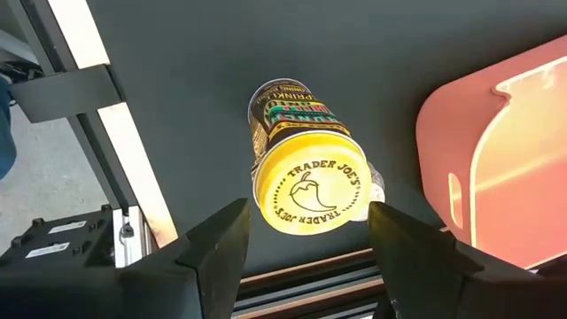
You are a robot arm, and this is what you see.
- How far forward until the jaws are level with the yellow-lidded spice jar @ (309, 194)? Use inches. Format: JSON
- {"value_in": 0.4}
